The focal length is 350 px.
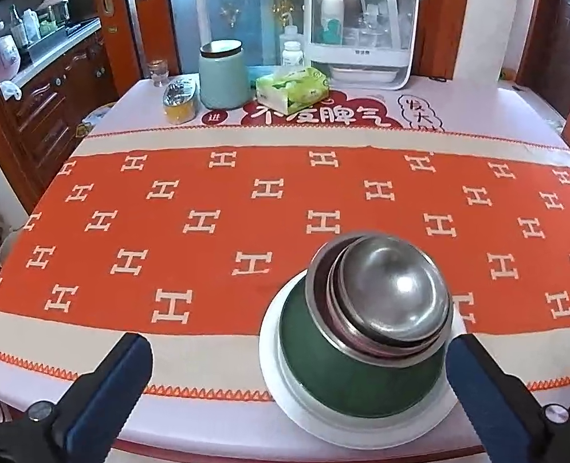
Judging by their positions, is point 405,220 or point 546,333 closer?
point 546,333

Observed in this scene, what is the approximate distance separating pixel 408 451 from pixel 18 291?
562 mm

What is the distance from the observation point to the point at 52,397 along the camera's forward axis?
1.038ft

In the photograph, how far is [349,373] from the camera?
0.290 meters

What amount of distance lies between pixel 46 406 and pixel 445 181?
602 mm

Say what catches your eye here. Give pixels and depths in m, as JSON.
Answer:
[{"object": "green bowl", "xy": [344, 376], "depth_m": 0.291}, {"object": "orange patterned cloth", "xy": [195, 193], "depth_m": 0.545}, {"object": "white cabinet-style box", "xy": [361, 21], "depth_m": 0.701}, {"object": "white plate", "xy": [292, 399], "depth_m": 0.309}, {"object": "bench", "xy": [206, 434], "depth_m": 0.303}, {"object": "pale green canister", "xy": [224, 75], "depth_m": 0.672}]

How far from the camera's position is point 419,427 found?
0.282m

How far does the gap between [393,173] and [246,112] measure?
1.120 ft

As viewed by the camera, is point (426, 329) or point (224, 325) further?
point (224, 325)

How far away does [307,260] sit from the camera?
1.471ft

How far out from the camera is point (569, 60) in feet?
6.792

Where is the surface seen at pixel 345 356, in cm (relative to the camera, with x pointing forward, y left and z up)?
(29.1, -5.2, -10.9)

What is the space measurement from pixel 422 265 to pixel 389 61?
58.8 centimetres

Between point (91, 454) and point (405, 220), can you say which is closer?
point (91, 454)

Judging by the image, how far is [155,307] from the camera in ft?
1.325

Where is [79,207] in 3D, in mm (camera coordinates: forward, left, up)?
(536, 356, 43)

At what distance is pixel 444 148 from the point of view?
619 millimetres

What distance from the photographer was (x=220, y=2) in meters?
0.796
